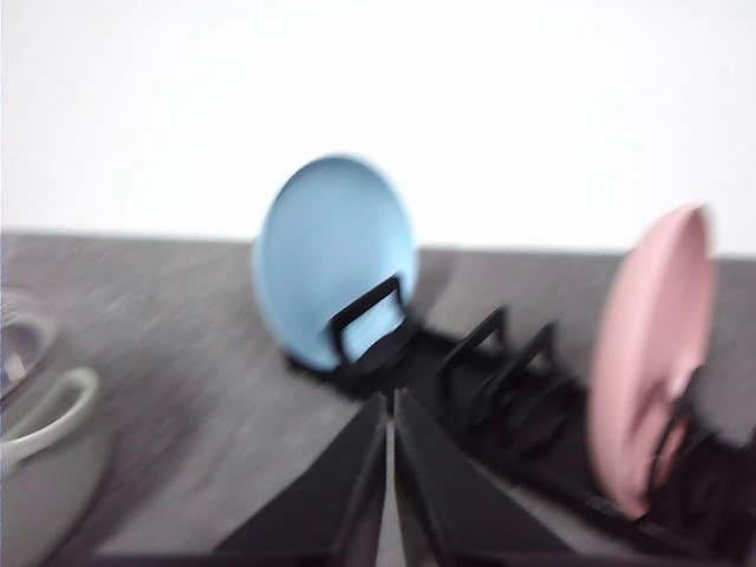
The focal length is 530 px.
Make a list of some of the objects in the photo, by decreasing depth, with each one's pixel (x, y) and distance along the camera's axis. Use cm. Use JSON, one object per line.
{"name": "blue plate", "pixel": [337, 228], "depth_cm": 52.9}
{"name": "pink plate", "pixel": [655, 326], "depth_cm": 39.5}

